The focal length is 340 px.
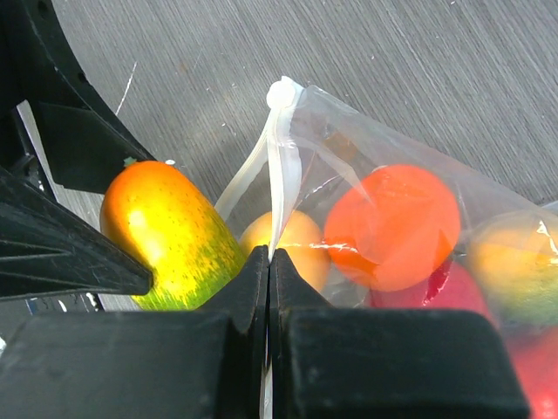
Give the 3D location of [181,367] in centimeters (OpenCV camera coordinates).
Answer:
(-0.9, 1.4, 3.1)

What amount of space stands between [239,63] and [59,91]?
158mm

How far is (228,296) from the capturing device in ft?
0.30

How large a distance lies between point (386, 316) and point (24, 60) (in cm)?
19.6

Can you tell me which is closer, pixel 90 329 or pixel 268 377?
pixel 90 329

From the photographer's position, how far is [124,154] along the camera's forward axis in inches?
7.34

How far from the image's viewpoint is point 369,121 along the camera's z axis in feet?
0.88

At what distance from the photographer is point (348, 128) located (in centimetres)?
26.8

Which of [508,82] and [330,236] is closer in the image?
[330,236]

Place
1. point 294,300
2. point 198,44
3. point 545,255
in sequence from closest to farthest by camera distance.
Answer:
1. point 294,300
2. point 545,255
3. point 198,44

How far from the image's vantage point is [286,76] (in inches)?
11.00

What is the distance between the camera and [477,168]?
25.5cm

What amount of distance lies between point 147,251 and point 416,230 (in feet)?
0.49

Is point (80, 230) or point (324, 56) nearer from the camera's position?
point (80, 230)

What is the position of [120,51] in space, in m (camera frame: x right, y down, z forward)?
(-0.139, -0.147, 0.307)

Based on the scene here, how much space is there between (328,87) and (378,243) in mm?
141

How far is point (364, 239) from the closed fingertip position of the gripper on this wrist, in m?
0.08

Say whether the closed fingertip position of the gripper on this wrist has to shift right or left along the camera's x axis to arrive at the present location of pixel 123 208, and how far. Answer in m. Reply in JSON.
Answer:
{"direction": "left", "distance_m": 0.069}

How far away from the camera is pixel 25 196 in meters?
0.12

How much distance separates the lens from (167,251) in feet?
0.52

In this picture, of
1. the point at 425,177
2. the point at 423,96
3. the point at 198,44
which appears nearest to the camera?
the point at 425,177

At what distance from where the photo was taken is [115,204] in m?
0.16

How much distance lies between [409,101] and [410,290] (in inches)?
5.80

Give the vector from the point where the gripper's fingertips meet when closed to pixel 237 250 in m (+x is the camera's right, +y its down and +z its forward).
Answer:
(-0.018, 0.002, 0.037)

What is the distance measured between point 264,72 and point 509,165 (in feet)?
0.67

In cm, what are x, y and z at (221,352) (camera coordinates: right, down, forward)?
(-0.6, 1.6, 3.9)

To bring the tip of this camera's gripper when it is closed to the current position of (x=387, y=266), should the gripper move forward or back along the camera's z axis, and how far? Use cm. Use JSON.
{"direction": "forward", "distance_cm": 5.1}
